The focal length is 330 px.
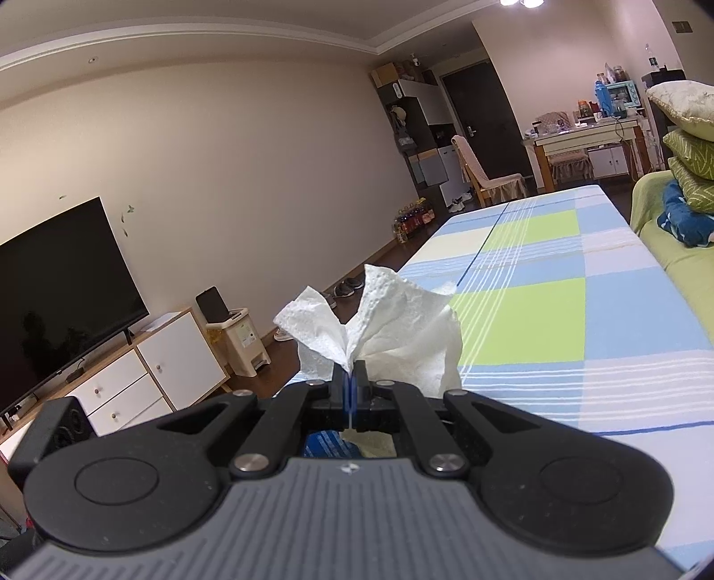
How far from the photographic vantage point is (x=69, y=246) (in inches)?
53.15

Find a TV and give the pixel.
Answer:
(58, 290)

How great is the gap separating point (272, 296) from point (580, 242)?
8.207 ft

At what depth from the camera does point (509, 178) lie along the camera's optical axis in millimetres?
2848

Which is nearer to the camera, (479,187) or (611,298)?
(611,298)

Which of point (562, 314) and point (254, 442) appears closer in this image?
point (254, 442)

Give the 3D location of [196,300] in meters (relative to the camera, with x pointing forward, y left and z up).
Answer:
(2.116, 1.050, -0.072)

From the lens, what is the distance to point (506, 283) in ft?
1.303

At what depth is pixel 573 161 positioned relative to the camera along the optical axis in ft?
9.499

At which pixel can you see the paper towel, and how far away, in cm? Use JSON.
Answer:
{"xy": [393, 330], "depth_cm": 14.8}

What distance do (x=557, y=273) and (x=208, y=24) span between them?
3.071 m

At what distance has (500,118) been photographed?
4.934 meters

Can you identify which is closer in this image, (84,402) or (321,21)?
(84,402)

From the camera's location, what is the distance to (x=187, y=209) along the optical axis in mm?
2184

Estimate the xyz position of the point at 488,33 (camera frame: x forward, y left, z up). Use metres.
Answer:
(3.162, -1.840, 3.406)

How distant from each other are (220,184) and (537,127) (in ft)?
9.112

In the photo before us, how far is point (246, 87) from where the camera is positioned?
2648 mm

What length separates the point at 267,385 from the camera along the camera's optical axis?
1941 millimetres

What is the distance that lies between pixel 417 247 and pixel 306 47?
2636 mm

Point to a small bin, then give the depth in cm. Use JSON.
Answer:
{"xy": [239, 339], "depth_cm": 207.6}
